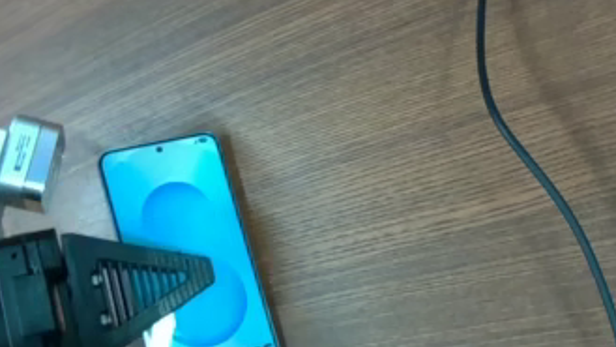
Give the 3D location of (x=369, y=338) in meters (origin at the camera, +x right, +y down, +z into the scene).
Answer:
(0.034, 0.090, 0.325)

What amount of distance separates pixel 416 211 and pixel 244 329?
116mm

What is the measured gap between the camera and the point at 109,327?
0.289 m

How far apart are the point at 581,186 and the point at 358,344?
0.141 m

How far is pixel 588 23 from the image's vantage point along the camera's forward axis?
296mm

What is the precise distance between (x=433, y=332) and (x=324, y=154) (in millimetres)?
114

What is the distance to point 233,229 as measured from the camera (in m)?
0.349

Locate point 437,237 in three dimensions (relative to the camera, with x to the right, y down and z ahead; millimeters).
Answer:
(68, 34, 316)

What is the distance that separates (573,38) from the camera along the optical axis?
0.979ft

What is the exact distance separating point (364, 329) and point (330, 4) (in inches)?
7.19

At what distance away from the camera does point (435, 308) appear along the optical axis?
31.3 cm

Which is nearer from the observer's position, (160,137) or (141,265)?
(141,265)

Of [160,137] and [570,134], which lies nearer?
[570,134]

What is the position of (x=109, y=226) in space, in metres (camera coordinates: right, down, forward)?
(-0.130, 0.035, 0.403)

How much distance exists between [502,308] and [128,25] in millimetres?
293

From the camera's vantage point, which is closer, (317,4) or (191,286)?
(191,286)

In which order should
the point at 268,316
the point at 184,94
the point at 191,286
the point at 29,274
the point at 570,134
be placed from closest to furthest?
the point at 29,274
the point at 570,134
the point at 191,286
the point at 268,316
the point at 184,94

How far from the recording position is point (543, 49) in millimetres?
303

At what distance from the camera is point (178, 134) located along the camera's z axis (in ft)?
1.269

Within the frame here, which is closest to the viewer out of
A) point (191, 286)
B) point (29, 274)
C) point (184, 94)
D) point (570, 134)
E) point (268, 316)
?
point (29, 274)

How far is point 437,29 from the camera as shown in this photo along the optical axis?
1.070 feet

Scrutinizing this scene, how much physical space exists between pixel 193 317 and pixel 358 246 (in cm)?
10.0

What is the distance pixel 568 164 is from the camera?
29.3 centimetres
